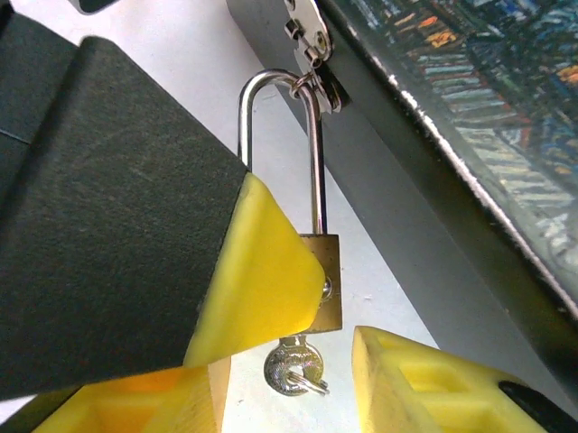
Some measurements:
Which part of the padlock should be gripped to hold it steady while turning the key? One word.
Body
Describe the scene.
A black and yellow gripper is positioned over a brass-coloured padlock with a long silver shackle and a key at its bottom end. The padlock lies on a white surface, with its shackle at the metal latch of a dark box. The box has a colourful, painting-like pattern on top.
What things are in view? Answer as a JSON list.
["padlock", "key", "metal latch", "dark box with a patterned lid", "black and yellow gripper", "white surface"]
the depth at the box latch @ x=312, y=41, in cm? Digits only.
9
